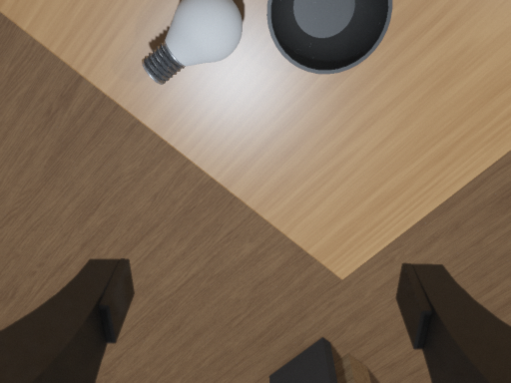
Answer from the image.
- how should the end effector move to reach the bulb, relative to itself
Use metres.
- Left 0.051 m; up 0.008 m; forward 0.257 m.
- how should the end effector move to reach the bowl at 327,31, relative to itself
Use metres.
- Right 0.049 m; up 0.005 m; forward 0.307 m.
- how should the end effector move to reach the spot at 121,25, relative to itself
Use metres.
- Left 0.119 m; up 0.009 m; forward 0.307 m.
